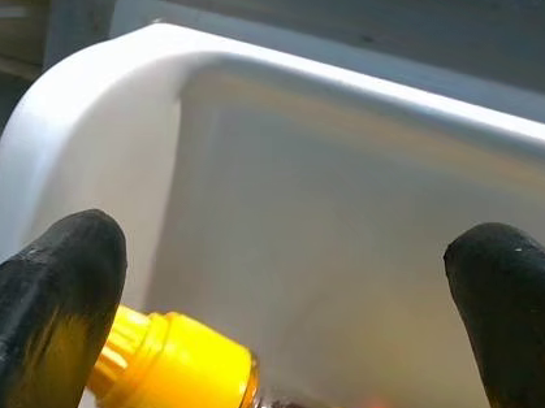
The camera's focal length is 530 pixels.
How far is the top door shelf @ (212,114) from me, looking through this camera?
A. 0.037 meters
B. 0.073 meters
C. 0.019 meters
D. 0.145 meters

D. 0.145 meters

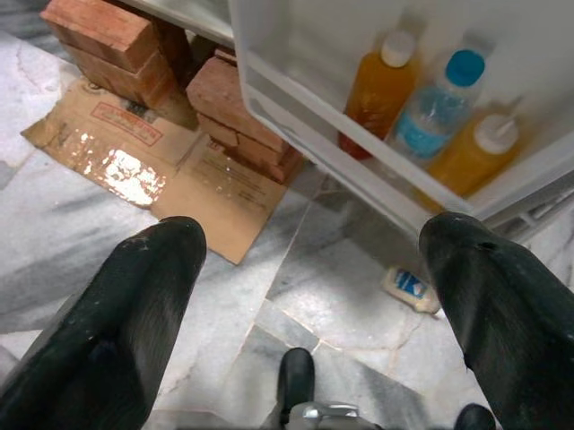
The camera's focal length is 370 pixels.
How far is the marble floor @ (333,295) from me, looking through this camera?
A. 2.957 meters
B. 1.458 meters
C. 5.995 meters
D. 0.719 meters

D. 0.719 meters

